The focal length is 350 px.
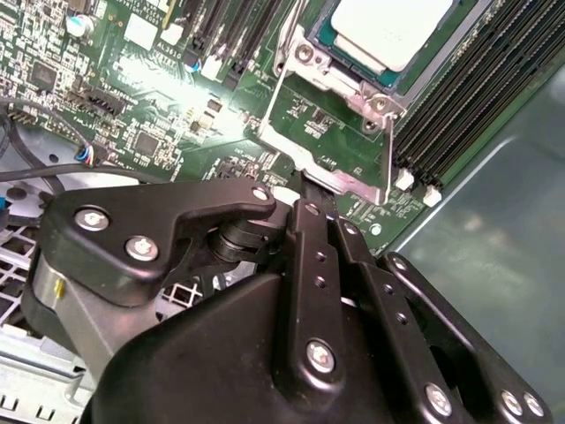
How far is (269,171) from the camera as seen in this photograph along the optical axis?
205mm

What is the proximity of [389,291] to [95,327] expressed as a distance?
2.80 inches

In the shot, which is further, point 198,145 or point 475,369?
point 198,145

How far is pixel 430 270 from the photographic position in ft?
0.630

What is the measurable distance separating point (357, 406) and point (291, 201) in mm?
86

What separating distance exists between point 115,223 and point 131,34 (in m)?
0.133

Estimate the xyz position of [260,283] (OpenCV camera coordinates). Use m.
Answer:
(-0.005, 0.018, 0.084)

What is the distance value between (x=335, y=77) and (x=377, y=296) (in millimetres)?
121

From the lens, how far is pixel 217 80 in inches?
6.40

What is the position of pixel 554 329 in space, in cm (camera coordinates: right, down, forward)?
(9.8, 4.3, 12.4)

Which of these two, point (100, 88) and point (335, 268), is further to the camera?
point (100, 88)

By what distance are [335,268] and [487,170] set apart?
0.468 ft

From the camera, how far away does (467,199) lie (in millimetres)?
193

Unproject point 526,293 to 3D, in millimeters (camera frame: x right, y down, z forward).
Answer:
(99, 33, 139)

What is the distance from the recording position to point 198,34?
16.1cm

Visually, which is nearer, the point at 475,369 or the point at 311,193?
the point at 475,369

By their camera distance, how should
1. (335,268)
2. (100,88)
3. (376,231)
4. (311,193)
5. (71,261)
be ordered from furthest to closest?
1. (376,231)
2. (100,88)
3. (311,193)
4. (335,268)
5. (71,261)

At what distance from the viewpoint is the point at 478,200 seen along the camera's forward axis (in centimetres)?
18.5

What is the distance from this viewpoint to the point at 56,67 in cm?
17.5

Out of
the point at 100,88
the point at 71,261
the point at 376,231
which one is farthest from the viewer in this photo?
the point at 376,231

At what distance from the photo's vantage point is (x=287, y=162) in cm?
20.2

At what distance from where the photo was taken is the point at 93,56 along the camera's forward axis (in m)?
0.172

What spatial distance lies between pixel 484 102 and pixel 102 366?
0.659 feet
